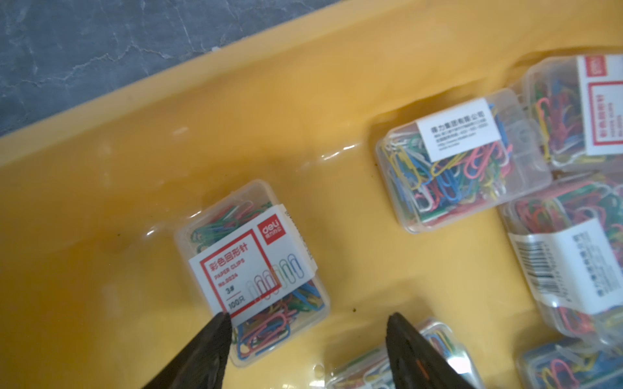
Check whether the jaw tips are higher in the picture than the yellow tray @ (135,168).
no
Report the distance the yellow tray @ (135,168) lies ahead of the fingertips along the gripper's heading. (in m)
0.016m
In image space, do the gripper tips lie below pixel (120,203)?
yes
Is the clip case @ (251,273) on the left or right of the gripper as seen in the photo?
left
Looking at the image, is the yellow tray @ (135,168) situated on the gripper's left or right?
left
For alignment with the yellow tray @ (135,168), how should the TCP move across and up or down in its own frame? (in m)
left 0.066m and up 0.060m
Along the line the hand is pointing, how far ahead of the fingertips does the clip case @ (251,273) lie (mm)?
11mm
